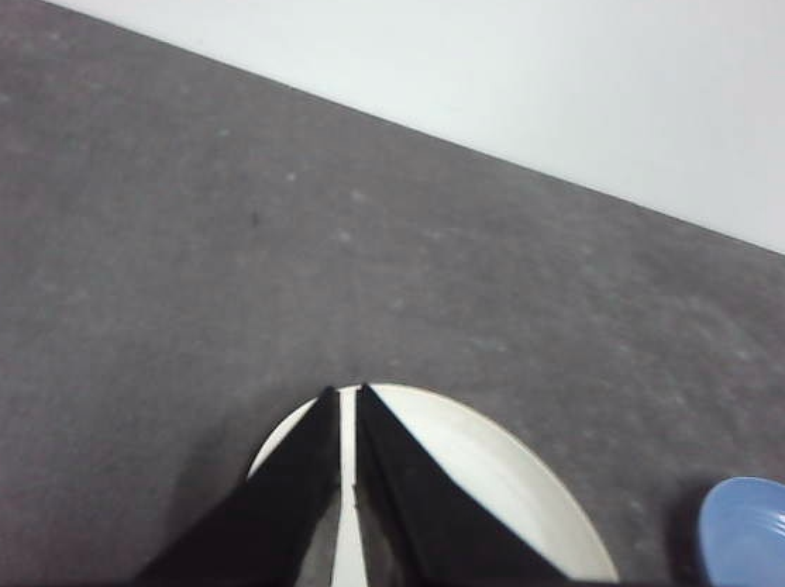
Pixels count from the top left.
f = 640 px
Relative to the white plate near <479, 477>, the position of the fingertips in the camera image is higher.
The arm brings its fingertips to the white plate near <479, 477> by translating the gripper 0.075 m to the right, 0.185 m down and 0.200 m forward.
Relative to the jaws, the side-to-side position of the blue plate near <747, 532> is 0.261 m to the right.
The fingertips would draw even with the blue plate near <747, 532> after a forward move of 0.225 m.
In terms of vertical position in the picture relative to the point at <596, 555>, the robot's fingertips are further up.
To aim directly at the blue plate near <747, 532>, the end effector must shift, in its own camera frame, down.
